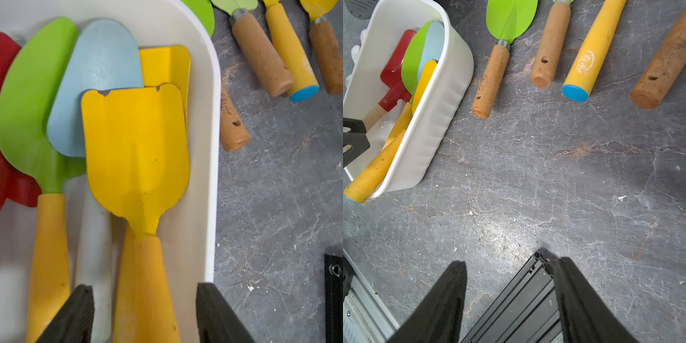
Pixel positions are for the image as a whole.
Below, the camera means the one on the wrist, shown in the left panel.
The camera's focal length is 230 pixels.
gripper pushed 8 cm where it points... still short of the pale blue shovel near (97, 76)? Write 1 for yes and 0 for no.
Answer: 1
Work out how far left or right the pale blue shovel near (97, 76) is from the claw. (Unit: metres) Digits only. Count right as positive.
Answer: -0.029
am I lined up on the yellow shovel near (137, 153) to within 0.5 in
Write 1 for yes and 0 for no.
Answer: 0
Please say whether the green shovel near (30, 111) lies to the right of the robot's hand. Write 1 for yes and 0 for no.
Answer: 0
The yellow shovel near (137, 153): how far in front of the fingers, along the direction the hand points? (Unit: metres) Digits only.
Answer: 0.077
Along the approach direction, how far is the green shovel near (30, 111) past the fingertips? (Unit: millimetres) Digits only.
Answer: 85
